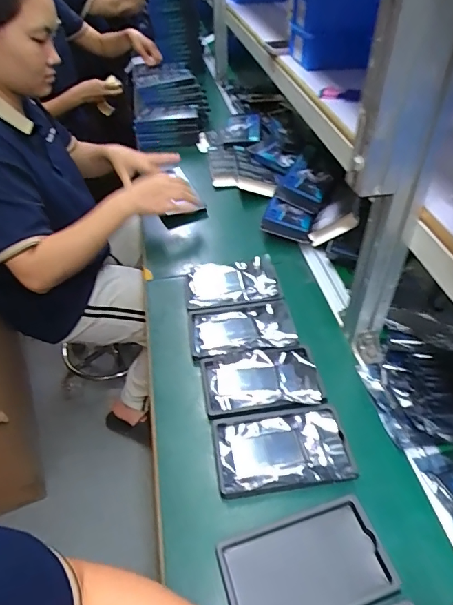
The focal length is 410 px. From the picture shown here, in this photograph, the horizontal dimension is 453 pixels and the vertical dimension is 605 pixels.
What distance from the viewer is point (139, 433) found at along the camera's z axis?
1.23 m

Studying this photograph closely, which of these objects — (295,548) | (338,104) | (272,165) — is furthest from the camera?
(272,165)

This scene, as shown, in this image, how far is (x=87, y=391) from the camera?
1.35 metres

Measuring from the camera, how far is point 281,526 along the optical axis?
0.44 metres

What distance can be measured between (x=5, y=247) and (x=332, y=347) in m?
0.59

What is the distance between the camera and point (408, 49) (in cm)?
34.7

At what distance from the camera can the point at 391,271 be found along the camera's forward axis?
518 millimetres

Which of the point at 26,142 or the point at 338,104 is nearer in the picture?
the point at 338,104

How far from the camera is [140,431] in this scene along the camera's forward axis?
123.5cm

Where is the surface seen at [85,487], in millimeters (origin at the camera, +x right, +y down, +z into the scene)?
(-391, 514, 1152)

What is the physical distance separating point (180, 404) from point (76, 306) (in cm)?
53.3

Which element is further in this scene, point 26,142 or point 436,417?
point 26,142

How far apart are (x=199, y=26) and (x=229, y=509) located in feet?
4.60

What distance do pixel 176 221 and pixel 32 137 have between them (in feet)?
1.05

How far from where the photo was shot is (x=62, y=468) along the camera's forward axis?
1189 millimetres

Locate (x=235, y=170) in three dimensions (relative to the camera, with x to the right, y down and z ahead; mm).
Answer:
(20, -299, 941)

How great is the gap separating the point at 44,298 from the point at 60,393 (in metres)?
0.48

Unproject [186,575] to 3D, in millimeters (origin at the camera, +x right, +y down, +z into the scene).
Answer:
(-43, 290, 440)

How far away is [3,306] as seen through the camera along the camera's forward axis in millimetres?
969

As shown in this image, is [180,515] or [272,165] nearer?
[180,515]

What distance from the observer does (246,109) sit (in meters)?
1.17

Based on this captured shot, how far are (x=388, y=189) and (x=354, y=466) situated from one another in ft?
1.02

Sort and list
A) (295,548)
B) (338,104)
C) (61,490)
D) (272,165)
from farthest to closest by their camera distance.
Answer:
(61,490)
(272,165)
(338,104)
(295,548)
